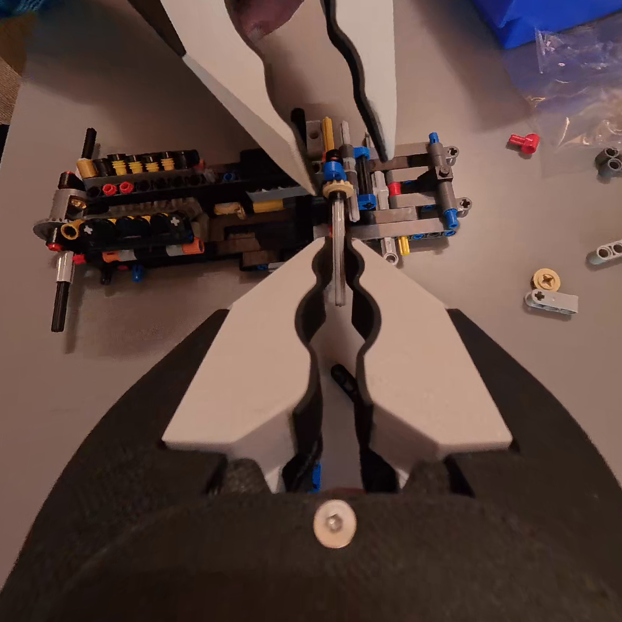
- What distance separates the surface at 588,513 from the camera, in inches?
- 2.1 in
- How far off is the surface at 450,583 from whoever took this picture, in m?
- 0.047 m
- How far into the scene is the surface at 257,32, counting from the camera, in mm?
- 152 mm
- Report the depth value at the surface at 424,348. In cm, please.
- 8.2 cm
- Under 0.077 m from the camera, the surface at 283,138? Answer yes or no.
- no
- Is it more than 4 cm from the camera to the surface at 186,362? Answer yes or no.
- yes
